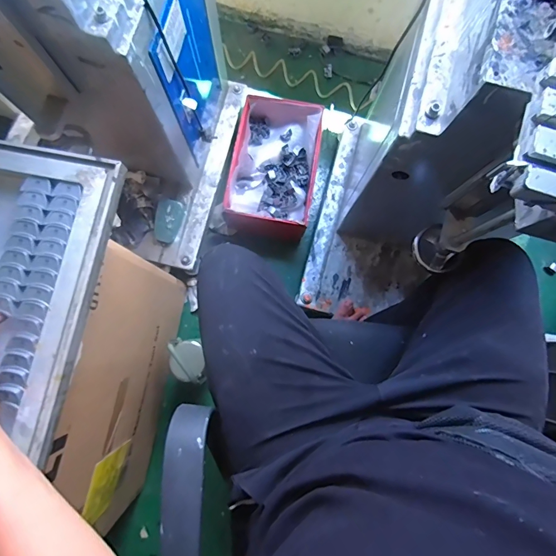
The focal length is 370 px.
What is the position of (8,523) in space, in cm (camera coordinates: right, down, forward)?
(-23.0, 20.9, 32.3)

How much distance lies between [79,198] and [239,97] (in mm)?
816

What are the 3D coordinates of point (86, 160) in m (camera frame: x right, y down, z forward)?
(-0.245, -0.150, 0.462)

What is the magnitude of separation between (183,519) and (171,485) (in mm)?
38

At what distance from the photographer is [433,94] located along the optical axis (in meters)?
0.505

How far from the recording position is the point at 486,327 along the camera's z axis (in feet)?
1.762

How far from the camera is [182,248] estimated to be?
3.429ft

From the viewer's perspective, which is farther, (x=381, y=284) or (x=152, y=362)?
(x=381, y=284)

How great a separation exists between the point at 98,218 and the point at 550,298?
1277 mm

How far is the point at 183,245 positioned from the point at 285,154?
411mm

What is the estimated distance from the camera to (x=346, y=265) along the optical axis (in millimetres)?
1036

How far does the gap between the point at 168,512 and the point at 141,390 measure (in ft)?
1.452

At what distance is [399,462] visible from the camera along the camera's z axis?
349mm

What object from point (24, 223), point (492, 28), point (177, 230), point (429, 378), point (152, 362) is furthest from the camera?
point (177, 230)

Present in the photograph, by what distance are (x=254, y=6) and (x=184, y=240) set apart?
80.9 cm

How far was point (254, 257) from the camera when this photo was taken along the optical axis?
0.639m

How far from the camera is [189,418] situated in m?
0.493

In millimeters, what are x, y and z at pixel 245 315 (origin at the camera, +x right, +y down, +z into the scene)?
(-50, 56, 571)

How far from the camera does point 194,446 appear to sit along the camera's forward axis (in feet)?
1.529

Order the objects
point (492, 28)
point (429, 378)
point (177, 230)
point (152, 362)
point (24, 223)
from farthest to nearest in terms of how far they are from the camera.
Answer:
point (177, 230)
point (152, 362)
point (429, 378)
point (24, 223)
point (492, 28)

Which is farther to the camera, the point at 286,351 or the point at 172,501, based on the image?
the point at 286,351

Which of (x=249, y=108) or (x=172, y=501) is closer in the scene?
(x=172, y=501)

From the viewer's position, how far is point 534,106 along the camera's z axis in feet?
0.989
